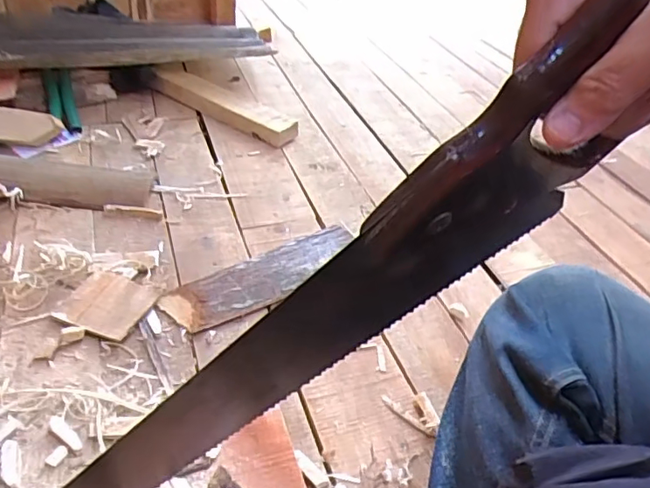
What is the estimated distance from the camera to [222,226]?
2.422 ft

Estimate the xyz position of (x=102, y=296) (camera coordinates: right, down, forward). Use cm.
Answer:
(-24.0, 5.6, 59.5)

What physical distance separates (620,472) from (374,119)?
833 millimetres

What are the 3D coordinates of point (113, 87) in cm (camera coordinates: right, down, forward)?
(-39.5, -29.1, 102.9)

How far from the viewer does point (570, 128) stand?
0.205 m

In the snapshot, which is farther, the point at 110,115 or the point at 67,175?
the point at 110,115

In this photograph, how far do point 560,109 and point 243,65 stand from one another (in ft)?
3.318

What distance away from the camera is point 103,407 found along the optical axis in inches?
19.53

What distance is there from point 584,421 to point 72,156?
772mm

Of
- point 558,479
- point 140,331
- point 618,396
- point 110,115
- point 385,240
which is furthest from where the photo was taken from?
point 110,115

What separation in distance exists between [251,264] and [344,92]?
0.614 m

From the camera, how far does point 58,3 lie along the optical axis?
1222 millimetres

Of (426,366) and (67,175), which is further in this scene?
(67,175)

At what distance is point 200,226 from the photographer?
73.2 centimetres

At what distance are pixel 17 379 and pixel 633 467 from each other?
0.505 m

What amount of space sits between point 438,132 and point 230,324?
60.1cm

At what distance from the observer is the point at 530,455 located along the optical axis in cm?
31.8

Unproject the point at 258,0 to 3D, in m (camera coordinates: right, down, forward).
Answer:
(-0.209, -0.759, 1.724)

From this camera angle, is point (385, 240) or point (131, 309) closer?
point (385, 240)

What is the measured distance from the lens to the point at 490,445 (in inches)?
13.93

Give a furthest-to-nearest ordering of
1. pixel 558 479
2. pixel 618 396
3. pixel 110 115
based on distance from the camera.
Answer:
pixel 110 115 → pixel 618 396 → pixel 558 479

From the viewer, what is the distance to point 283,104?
1.072m

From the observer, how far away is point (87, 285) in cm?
60.6
